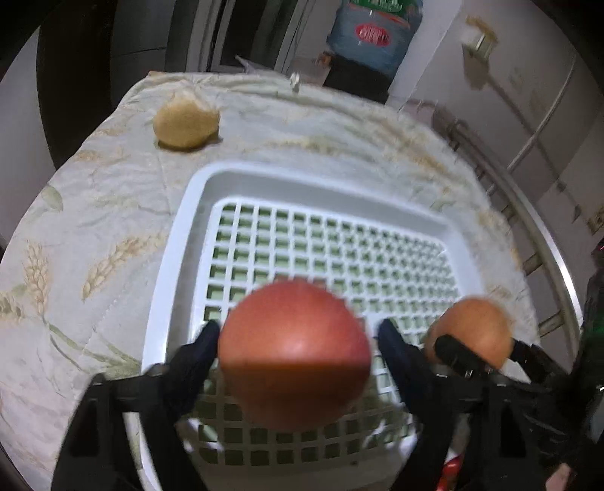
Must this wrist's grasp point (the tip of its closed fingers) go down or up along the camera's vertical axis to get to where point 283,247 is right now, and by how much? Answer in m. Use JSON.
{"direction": "up", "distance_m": 0.044}

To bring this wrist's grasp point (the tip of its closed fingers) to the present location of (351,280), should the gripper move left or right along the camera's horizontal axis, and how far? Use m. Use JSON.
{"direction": "right", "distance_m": 0.044}

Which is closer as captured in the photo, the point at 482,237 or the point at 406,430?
the point at 406,430

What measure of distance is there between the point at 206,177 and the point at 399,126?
1.389 feet

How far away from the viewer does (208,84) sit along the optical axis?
32.6cm

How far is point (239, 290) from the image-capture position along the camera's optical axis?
154 millimetres

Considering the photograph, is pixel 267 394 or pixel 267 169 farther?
pixel 267 169

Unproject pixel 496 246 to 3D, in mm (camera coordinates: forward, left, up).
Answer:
(327, -385, 27)

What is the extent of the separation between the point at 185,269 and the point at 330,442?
148mm

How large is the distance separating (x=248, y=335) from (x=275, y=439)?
93mm

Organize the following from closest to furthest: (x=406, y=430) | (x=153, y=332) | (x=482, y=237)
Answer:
(x=153, y=332)
(x=406, y=430)
(x=482, y=237)

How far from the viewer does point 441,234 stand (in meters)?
0.256

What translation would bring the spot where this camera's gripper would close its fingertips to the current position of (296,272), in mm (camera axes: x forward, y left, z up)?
(44, 1, 25)

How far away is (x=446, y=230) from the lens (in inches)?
9.95

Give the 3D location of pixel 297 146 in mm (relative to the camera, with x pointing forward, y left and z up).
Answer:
(287, 1, 153)

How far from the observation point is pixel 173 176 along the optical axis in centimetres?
20.3

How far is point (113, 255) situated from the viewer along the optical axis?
138mm

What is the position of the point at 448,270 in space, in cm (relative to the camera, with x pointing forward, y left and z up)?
(23.8, -18.1, -1.3)

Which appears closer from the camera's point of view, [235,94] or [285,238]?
[285,238]

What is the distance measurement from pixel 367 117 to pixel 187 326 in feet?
1.499

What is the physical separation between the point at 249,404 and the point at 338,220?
0.180 meters

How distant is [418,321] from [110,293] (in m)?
0.252

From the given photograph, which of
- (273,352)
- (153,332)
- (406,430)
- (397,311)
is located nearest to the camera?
(273,352)

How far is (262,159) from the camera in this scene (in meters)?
0.252

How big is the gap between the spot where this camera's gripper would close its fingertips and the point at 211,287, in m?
0.063

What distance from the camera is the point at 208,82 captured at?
0.326 m

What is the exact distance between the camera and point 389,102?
62.2 cm
